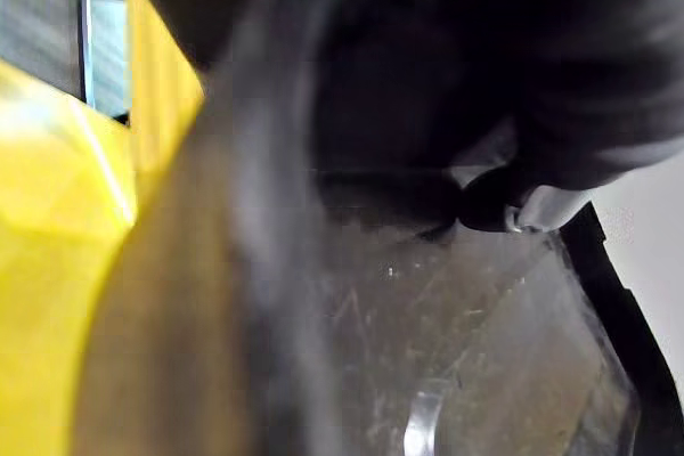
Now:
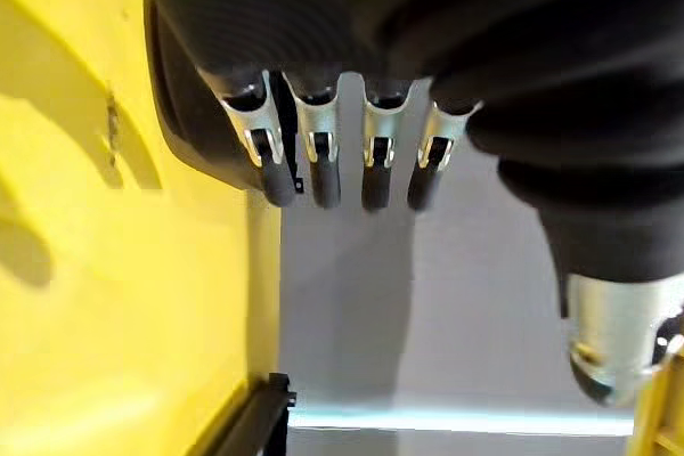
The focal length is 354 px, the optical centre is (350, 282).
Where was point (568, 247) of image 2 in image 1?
on the gripper
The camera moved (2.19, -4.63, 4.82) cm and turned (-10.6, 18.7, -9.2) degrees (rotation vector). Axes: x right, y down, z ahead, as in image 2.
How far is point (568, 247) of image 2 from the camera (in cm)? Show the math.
Match in image 1: it moves with the camera, so can't triangulate
Depth by eye ≈ 8.3 cm
